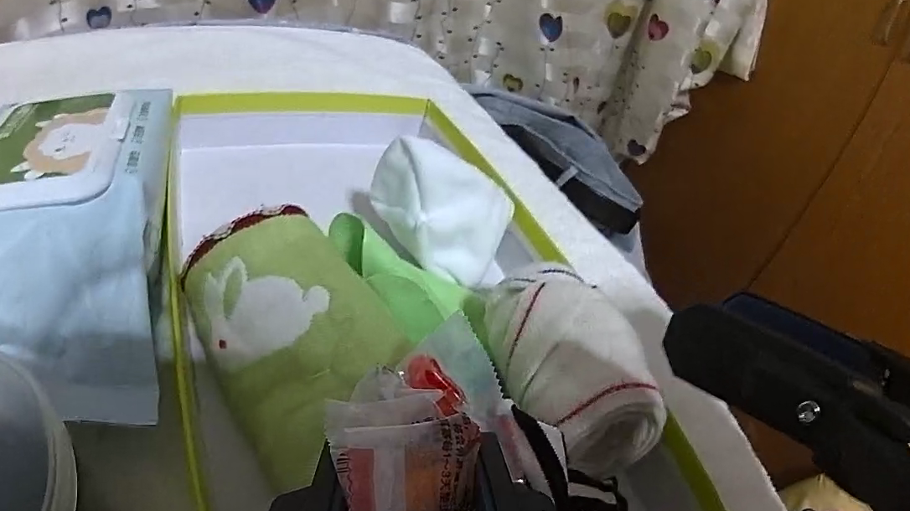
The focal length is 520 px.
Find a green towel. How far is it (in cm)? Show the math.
Position in the image: (286, 322)
Endpoints: (219, 383), (372, 290)
Apparent size = sqrt((372 - 219)^2 + (383 - 290)^2) = 179 px
Physical size ≈ 5.7 cm
Depth = focal length * physical size / apparent size = 520 * 5.7 / 179 = 16.6 cm
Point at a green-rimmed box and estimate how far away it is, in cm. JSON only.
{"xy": [245, 152], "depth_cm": 26.4}
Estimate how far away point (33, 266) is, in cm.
11.5
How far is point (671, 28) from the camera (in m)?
0.697
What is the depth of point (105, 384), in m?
0.124
